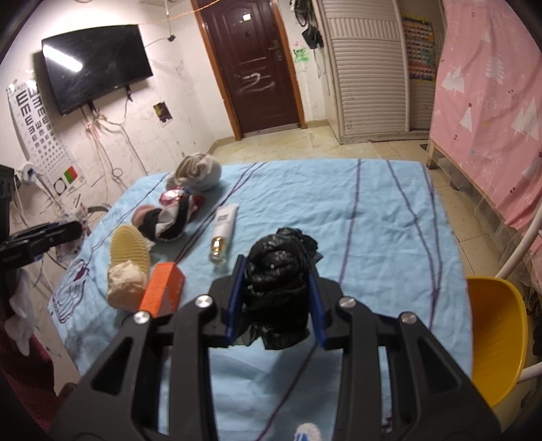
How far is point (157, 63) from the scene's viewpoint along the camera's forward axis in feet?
4.37

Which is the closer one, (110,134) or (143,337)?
(143,337)

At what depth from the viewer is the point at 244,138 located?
2.56m

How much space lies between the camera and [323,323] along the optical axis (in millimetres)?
71

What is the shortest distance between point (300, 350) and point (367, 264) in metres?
0.09

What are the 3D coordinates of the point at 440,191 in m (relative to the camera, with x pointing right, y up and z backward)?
(1.197, 0.160, -1.146)

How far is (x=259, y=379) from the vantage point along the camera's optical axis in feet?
0.36

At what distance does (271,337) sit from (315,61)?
8.198 feet

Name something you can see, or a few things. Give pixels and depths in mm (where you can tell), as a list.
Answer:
- yellow brush [130, 248]: 194 mm
- crumpled black plastic bag [278, 271]: 96 mm
- cream wad [125, 283]: 147 mm
- white tube [225, 224]: 225 mm
- yellow chair [495, 336]
- orange box [163, 288]: 157 mm

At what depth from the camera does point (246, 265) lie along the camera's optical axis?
109 millimetres

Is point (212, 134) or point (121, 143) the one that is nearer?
point (121, 143)

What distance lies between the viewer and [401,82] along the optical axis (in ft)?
4.51

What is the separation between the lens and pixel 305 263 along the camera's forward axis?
104mm

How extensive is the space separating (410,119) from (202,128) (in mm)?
2337

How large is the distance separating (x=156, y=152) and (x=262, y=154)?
1.07m

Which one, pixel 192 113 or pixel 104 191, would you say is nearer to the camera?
pixel 104 191

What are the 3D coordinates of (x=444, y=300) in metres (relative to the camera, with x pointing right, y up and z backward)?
(0.136, -0.069, -0.114)

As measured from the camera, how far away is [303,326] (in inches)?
3.92
